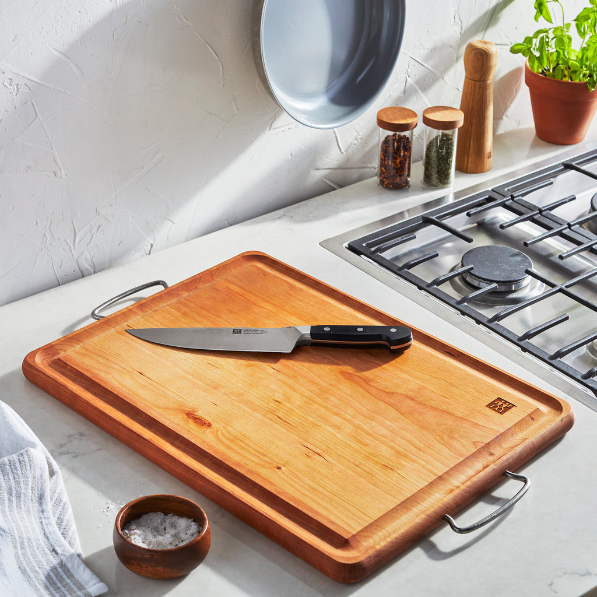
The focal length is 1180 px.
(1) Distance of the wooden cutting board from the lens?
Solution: 1.3 m
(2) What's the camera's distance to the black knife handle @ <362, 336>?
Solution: 1.4 m
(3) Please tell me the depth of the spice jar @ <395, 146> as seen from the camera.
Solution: 1.7 m
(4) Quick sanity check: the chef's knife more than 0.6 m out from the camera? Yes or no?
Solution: yes
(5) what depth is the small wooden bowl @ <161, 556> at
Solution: 1.1 m
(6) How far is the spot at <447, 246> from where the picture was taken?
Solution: 1.7 m
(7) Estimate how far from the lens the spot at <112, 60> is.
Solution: 1.5 m
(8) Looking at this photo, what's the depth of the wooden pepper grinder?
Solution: 1.8 m
